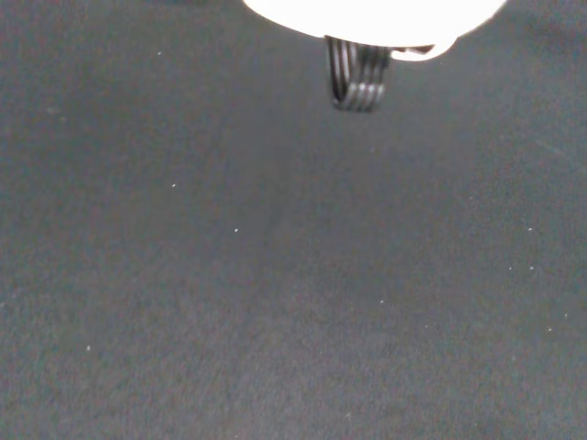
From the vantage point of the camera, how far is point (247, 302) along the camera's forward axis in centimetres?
28.0

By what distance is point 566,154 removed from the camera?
29.6 cm

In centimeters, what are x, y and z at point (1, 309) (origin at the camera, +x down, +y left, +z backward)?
(4.3, 14.1, -27.1)

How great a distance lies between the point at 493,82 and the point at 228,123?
14.0 cm

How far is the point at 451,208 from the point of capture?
0.291 metres

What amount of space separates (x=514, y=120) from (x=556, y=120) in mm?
23

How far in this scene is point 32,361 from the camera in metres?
0.271

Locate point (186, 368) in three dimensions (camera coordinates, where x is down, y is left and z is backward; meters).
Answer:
(0.073, 0.054, -0.276)

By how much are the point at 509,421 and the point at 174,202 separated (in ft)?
0.664

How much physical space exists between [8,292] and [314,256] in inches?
5.85

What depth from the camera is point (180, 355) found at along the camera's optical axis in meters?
0.276

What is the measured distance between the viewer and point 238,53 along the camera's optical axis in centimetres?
28.5

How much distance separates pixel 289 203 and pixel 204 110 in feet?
0.208

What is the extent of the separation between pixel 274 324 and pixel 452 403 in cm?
9.9

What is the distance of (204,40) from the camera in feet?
0.932

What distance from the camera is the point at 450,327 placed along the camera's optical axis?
288mm

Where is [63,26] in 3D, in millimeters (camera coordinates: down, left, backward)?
(-96, 115, -279)

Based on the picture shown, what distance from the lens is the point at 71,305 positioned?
27.4 centimetres
